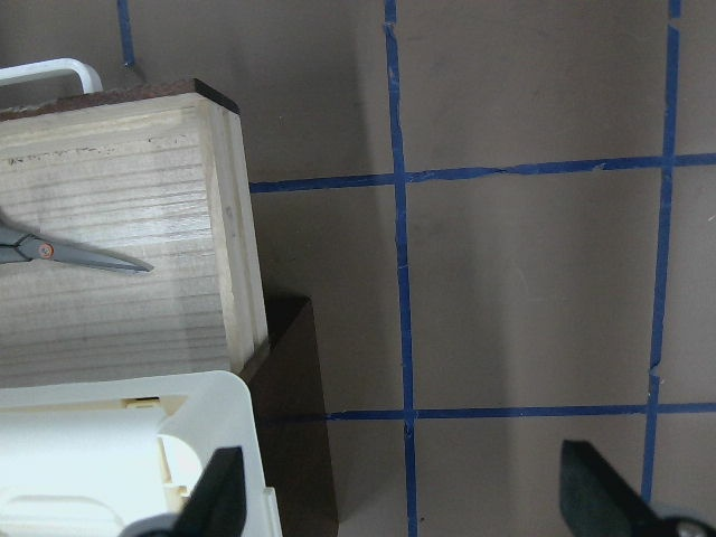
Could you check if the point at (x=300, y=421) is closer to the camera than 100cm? yes
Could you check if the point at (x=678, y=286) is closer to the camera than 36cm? no
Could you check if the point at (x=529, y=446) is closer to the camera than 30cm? no
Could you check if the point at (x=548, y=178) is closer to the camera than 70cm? yes
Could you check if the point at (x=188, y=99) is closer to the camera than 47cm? yes
